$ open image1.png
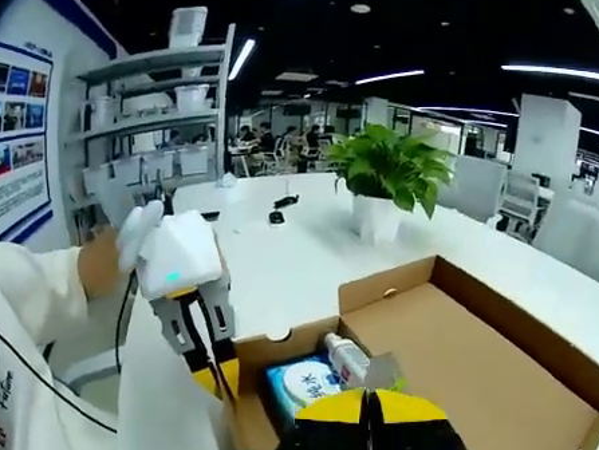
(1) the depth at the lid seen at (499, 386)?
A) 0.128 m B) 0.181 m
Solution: B
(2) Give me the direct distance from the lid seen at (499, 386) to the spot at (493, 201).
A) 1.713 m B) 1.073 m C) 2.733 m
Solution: A
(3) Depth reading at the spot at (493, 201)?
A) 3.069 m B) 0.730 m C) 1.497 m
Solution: C
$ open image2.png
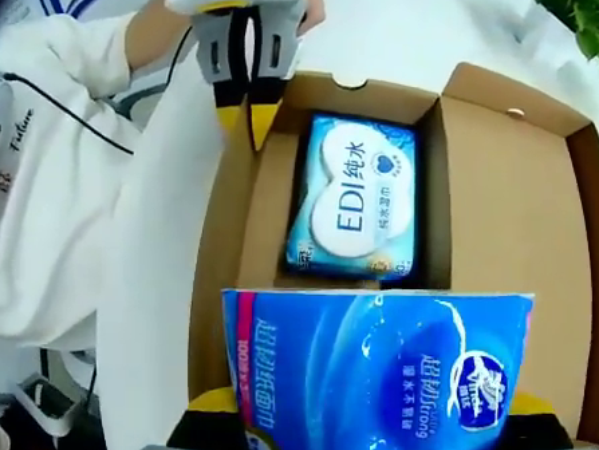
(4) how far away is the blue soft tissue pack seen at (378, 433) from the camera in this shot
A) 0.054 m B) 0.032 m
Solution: A
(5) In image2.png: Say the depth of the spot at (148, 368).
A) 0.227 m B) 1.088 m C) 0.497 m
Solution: A
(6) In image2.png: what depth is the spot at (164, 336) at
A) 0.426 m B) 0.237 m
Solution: B
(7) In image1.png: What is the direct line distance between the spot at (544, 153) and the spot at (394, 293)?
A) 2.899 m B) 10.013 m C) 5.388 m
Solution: C
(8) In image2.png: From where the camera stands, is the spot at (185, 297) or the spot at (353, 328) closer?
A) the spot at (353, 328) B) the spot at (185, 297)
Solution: A
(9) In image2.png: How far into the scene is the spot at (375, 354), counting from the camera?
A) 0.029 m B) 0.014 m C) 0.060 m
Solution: C
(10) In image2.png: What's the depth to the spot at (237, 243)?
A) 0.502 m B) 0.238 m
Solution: B
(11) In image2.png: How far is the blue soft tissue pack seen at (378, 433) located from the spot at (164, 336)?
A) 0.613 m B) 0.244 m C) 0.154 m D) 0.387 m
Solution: B
